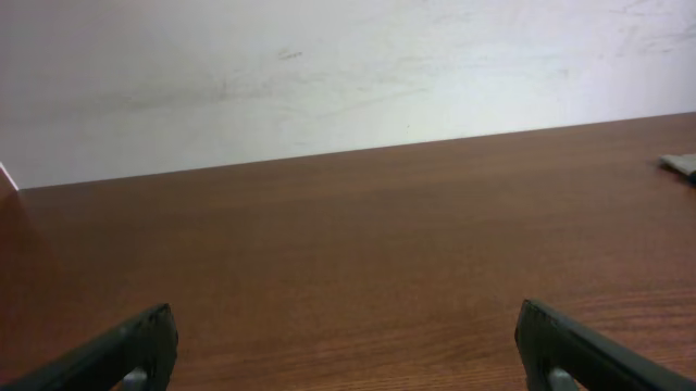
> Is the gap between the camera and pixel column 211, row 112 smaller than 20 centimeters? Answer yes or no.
no
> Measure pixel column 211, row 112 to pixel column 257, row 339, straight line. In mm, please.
415 millimeters
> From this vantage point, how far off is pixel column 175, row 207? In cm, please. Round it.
51 centimeters
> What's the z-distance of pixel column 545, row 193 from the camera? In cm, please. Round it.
45 centimeters
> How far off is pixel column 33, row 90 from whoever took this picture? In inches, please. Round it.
22 inches
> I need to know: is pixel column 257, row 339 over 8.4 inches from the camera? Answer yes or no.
yes
